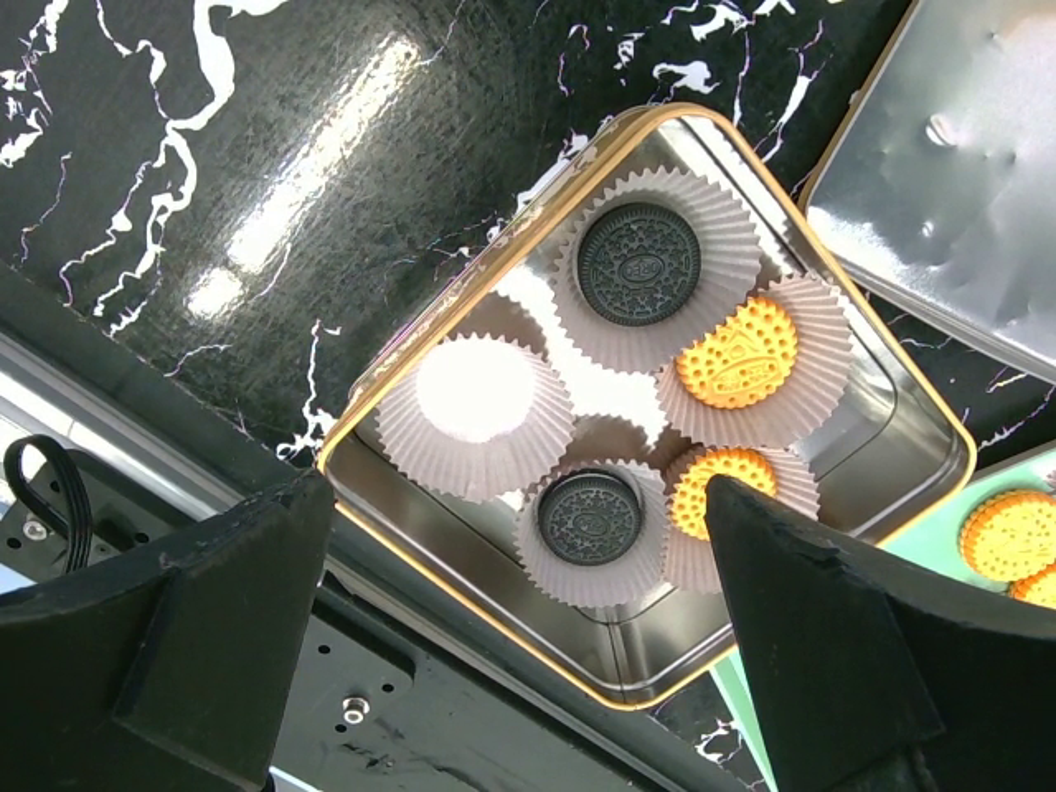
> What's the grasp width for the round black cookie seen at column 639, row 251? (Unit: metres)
0.046
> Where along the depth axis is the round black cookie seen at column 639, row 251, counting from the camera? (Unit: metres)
0.235
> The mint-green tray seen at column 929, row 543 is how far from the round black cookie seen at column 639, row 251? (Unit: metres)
0.216
